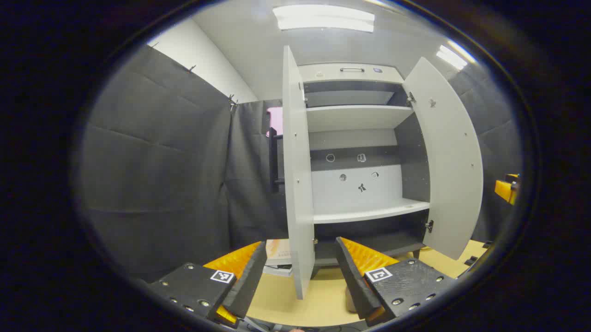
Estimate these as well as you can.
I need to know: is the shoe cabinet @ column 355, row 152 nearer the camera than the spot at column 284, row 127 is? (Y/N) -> N
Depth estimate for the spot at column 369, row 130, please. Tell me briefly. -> Around 75.6 centimetres.
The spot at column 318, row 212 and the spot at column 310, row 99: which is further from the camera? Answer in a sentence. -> That's the spot at column 310, row 99.
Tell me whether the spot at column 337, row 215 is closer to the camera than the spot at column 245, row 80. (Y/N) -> Y
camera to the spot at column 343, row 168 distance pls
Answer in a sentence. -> The spot at column 343, row 168 sits about 76.1 centimetres away.
